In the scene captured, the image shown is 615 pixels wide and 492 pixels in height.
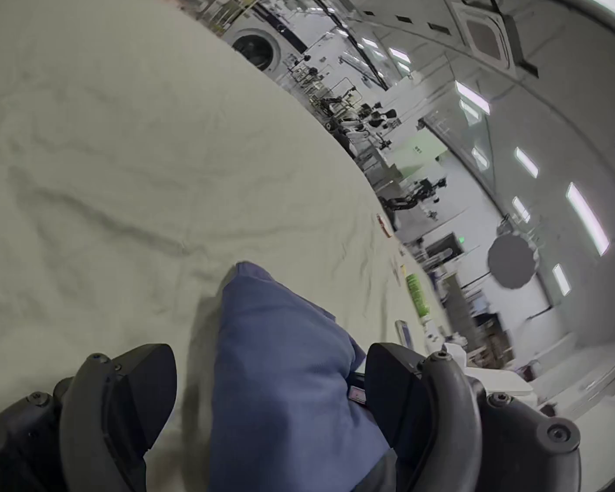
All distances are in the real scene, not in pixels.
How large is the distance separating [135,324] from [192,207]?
117 mm

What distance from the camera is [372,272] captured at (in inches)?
21.07

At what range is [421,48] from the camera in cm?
581.2

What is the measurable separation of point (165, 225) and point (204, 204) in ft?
0.178

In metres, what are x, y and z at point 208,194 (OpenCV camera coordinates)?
(-0.097, -0.051, 0.227)

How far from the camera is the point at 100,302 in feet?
0.339

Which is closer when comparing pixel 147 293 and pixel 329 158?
pixel 147 293

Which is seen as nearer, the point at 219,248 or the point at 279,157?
the point at 219,248

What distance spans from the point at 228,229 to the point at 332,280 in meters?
0.187

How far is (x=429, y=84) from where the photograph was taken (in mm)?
5737

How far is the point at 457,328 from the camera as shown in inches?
117.20

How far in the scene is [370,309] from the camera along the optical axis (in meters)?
0.434

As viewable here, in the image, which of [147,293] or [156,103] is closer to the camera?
[147,293]

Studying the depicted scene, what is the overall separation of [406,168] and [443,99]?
11.704ft

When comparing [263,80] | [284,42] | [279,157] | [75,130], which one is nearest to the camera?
[75,130]

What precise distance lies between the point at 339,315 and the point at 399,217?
5025mm

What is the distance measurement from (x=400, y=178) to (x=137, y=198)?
5671 millimetres

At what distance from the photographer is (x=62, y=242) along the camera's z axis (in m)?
0.094

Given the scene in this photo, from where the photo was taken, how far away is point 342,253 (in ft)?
1.469

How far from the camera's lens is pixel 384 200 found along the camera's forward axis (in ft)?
14.714

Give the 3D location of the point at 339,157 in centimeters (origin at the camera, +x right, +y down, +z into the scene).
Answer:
(13.9, -36.7, 98.8)

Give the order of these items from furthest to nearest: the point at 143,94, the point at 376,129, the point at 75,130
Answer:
the point at 376,129 > the point at 143,94 > the point at 75,130

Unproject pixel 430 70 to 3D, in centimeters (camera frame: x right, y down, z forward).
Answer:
(381.9, -498.4, 550.3)
